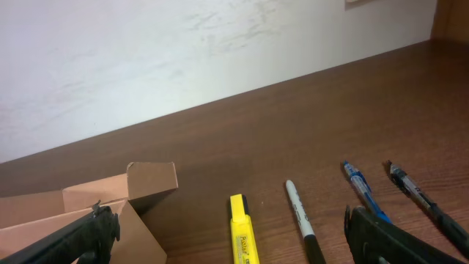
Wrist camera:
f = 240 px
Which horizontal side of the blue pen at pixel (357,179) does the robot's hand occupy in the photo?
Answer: Left.
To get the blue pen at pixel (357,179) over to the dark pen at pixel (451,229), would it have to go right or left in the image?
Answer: Right.
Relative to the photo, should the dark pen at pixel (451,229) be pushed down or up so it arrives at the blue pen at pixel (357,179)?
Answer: Up.
